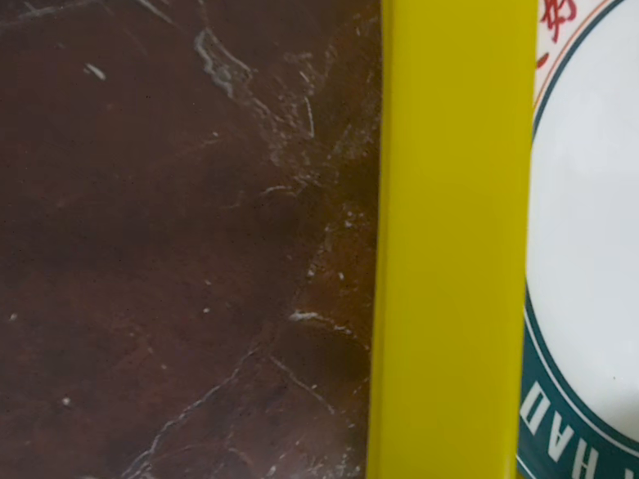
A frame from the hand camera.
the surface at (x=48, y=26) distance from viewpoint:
0.162 m
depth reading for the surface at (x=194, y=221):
0.167 m
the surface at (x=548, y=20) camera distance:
0.139 m
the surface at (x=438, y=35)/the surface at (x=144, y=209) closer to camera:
the surface at (x=438, y=35)
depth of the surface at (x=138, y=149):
0.165 m
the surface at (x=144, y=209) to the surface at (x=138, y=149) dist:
0.015 m
